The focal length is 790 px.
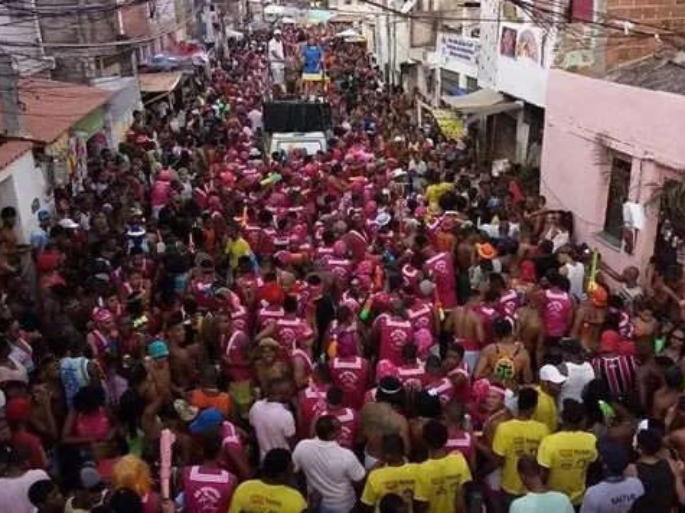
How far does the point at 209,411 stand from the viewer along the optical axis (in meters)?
5.72

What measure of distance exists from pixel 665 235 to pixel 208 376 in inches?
254

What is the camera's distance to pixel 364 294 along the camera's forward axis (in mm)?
8531

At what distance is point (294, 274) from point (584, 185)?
5.16m

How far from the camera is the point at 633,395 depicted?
6086mm

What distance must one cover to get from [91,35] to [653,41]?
52.1 ft

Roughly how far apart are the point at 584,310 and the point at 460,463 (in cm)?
338

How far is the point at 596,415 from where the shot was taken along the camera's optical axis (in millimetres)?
6020

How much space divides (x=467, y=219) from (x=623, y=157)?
231cm

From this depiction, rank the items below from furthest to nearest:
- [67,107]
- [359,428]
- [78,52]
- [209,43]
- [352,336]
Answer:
[209,43] > [78,52] > [67,107] > [352,336] > [359,428]

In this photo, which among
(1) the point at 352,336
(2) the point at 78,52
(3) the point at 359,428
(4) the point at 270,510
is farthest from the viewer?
(2) the point at 78,52

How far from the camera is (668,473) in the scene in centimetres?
488

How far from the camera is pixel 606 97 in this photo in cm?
1096

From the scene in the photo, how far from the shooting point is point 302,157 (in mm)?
15585

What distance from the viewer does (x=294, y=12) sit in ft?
161

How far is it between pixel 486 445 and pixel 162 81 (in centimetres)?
2005

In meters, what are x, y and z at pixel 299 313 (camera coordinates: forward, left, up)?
(8.11, 0.44, -0.58)

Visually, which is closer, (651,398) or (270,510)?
(270,510)

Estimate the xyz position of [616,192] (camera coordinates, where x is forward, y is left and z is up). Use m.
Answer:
(11.12, -3.90, 0.91)

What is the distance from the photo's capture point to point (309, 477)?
542 cm

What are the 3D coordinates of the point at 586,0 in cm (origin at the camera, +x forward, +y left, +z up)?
(1215, -378, 398)

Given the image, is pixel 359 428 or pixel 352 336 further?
pixel 352 336

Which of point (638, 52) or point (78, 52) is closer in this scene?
point (638, 52)
